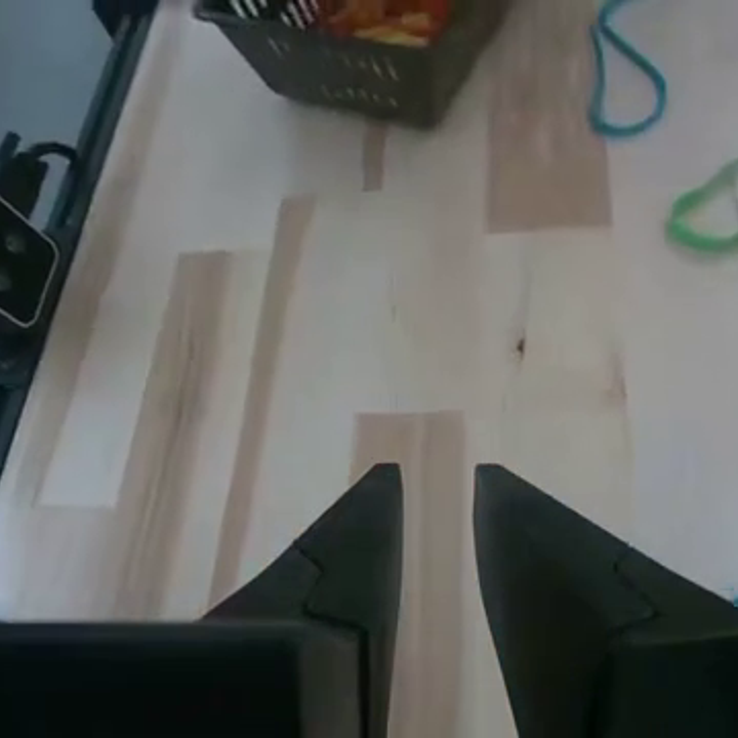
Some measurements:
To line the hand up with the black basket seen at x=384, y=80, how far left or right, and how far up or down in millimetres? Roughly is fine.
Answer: left by 8 / up by 72
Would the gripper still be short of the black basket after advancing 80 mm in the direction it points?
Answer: Yes
